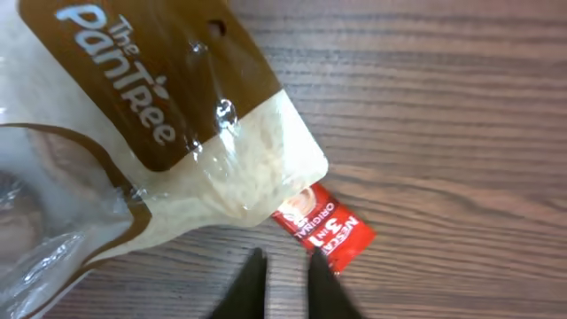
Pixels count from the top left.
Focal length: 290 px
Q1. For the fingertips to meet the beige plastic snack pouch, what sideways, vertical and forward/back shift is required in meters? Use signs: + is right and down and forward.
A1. -0.051, -0.030, 0.037

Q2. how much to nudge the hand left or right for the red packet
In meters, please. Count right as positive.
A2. 0.016

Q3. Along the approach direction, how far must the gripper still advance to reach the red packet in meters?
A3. 0.046

